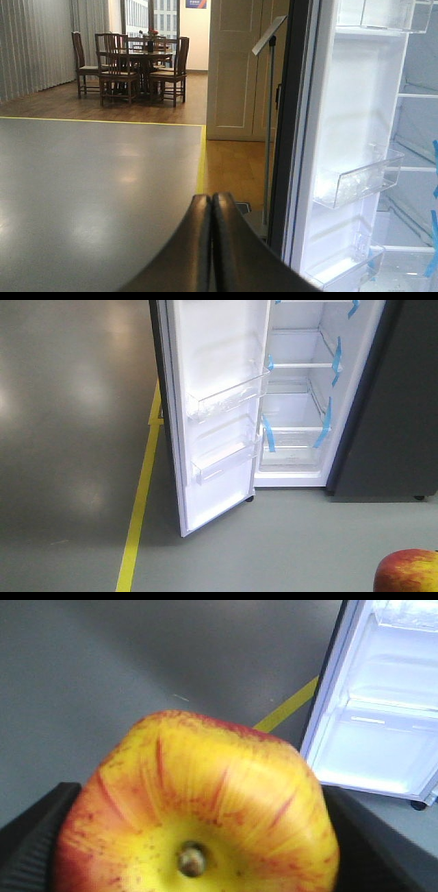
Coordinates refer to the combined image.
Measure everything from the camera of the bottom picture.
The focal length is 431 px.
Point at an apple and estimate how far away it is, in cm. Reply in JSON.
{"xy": [193, 791], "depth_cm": 9.6}
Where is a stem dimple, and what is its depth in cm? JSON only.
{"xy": [191, 860], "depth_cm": 9.9}
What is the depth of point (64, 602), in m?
2.025
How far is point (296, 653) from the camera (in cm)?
180.3
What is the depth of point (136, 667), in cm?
171.9
